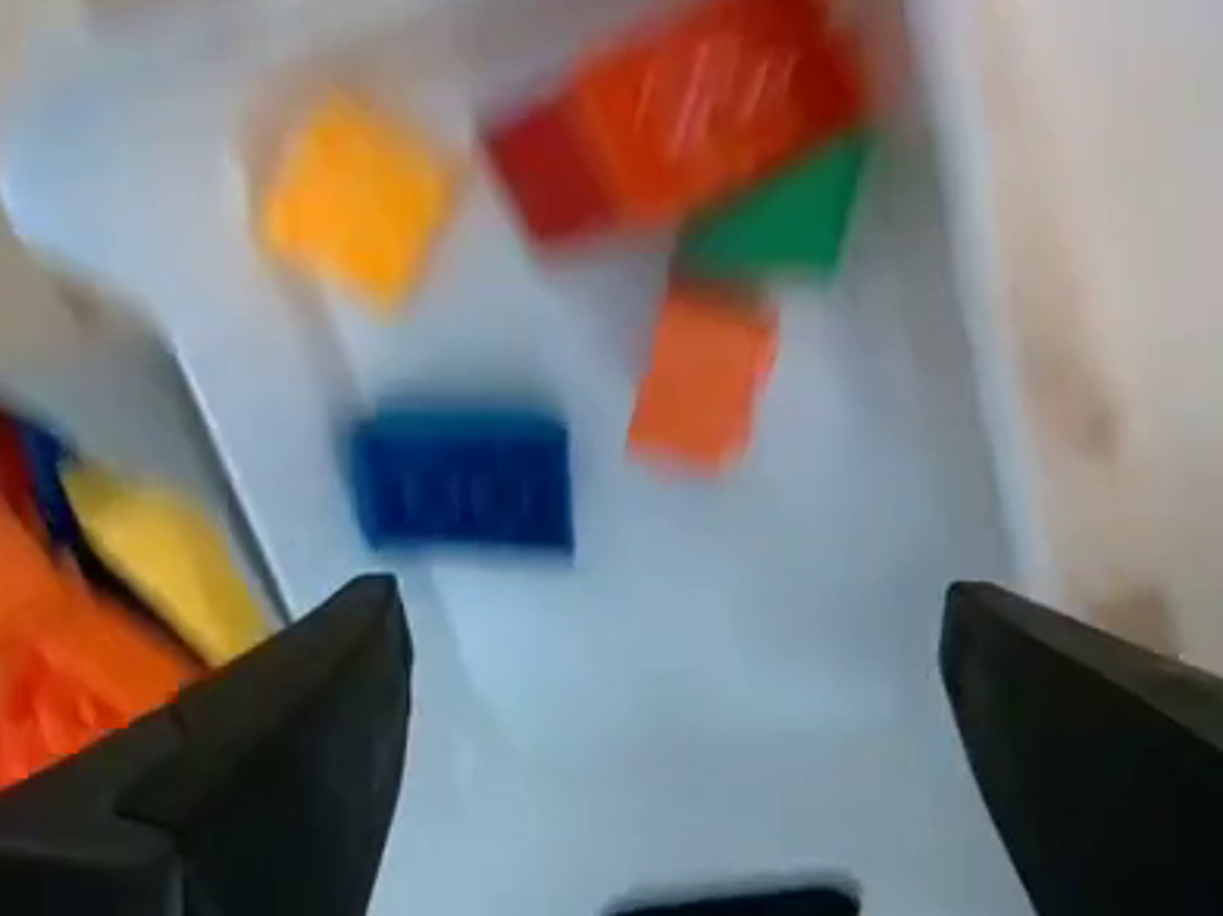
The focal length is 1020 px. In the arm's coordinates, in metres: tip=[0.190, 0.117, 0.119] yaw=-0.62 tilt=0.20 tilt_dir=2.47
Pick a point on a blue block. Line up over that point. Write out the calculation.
Blue block: pixel (458, 470)
Going straight down, the gripper lands at: (752, 378)
Gap right in the image ≈ -0.062 m
Gap up in the image ≈ -0.026 m
Image right, in the arm's axes = (cos(yaw), sin(yaw)) = (cos(-0.62), sin(-0.62)) = (0.814, -0.581)
Image up, in the arm's axes = (-sin(yaw), cos(yaw)) = (0.581, 0.814)
Move = gap right * image right + gap up * image up = -0.062 * (0.814, -0.581) + (-0.026) * (0.581, 0.814) = (-0.066, 0.015) m
Goal = tip + move = (0.190, 0.117) + (-0.066, 0.015) = (0.124, 0.132) m
Length of the move = sqrt((-0.066)^2 + 0.015^2) = 0.068 m
Lined up before the move (within 0.02 m)? 0.068 >= 0.02, so no
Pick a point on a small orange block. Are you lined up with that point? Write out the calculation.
Small orange block: pixel (714, 332)
Going straight down, the gripper lands at: (752, 378)
Gap right in the image ≈ -0.007 m
Gap up in the image ≈ 0.008 m
Image right, in the arm's axes = (cos(yaw), sin(yaw)) = (cos(-0.62), sin(-0.62)) = (0.814, -0.581)
Image up, in the arm's axes = (-sin(yaw), cos(yaw)) = (0.581, 0.814)
Move = gap right * image right + gap up * image up = -0.007 * (0.814, -0.581) + 0.008 * (0.581, 0.814) = (-0.001, 0.011) m
Goal = tip + move = (0.190, 0.117) + (-0.001, 0.011) = (0.189, 0.128) m
Length of the move = sqrt((-0.001)^2 + 0.011^2) = 0.011 m
Lined up (within 0.02 m)? 0.011 < 0.02, so yes
